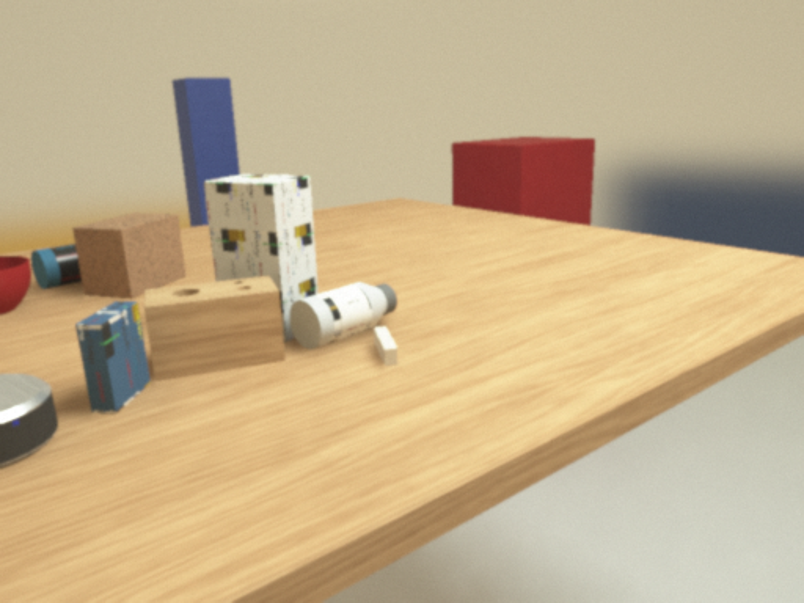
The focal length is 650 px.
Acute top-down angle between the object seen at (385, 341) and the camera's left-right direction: 79°
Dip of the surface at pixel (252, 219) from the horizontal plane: 90°
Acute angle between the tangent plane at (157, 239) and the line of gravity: 0°
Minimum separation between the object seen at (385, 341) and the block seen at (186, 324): 8.0cm
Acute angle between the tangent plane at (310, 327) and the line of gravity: 0°
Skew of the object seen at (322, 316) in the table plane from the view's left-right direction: 46°
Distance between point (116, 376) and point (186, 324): 6.9cm
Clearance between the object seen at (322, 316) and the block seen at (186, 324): 1.3cm
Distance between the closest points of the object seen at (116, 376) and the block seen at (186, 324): 0.6cm
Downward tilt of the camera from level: 17°
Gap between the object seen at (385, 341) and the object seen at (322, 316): 1.8cm
